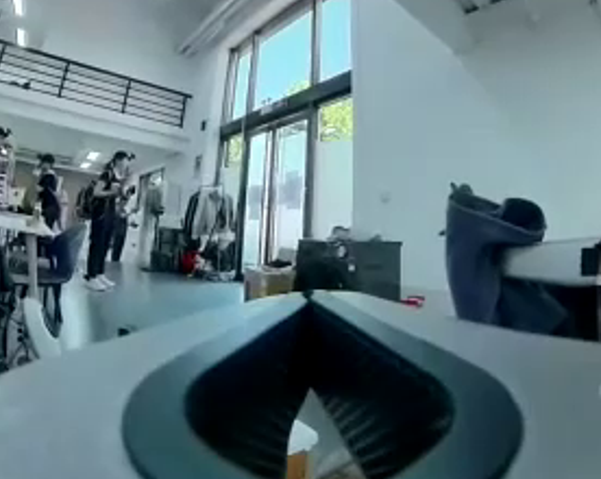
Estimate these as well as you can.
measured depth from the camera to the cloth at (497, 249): 22 cm
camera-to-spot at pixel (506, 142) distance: 210 cm
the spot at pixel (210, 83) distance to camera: 593 cm
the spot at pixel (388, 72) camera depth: 283 cm
